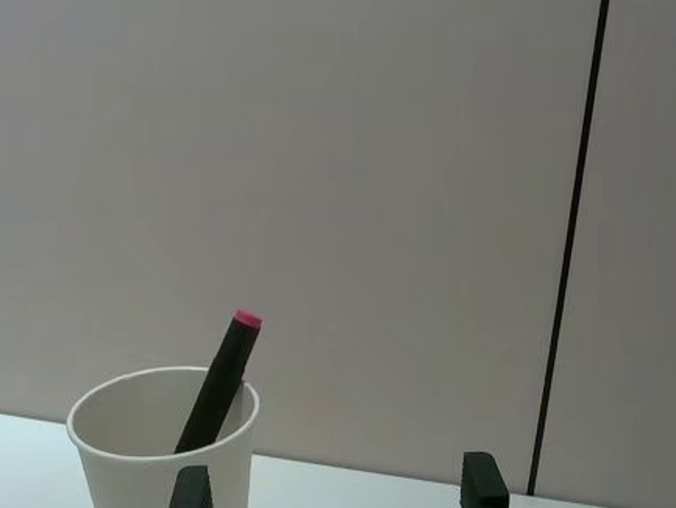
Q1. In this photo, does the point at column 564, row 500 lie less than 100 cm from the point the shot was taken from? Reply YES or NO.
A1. YES.

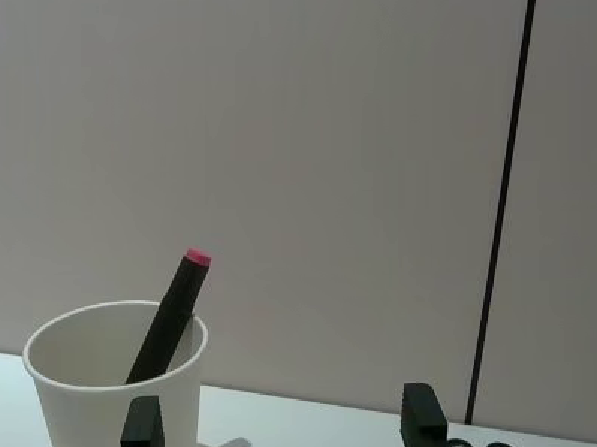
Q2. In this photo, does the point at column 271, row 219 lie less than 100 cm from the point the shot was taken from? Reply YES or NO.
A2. YES.

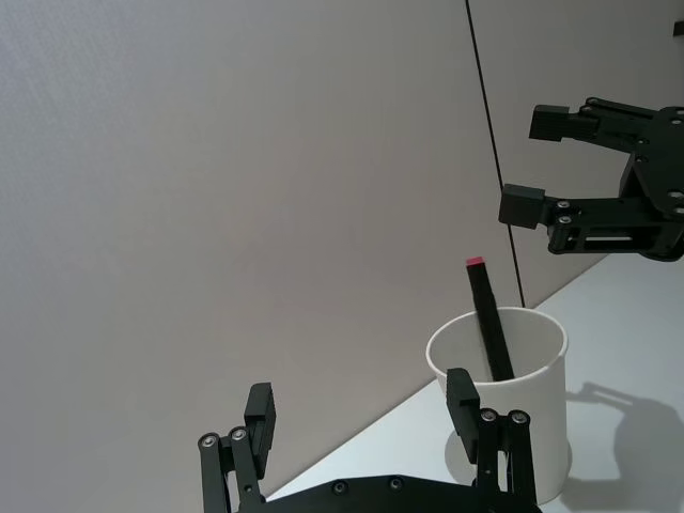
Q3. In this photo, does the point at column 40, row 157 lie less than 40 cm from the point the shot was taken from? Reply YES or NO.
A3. YES.

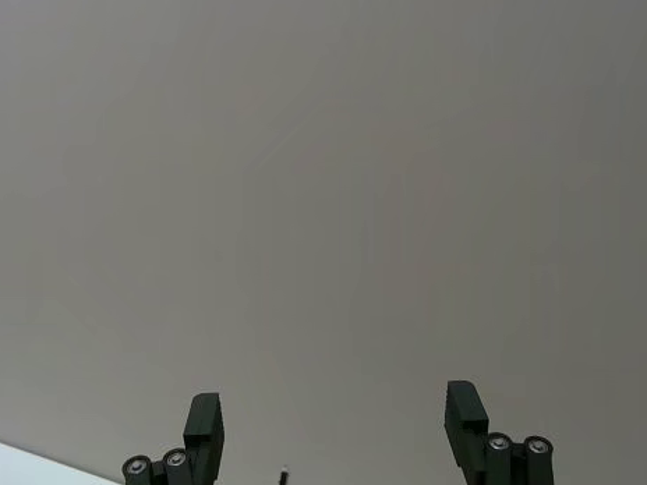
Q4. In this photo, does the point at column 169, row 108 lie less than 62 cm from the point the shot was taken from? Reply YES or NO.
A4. YES.

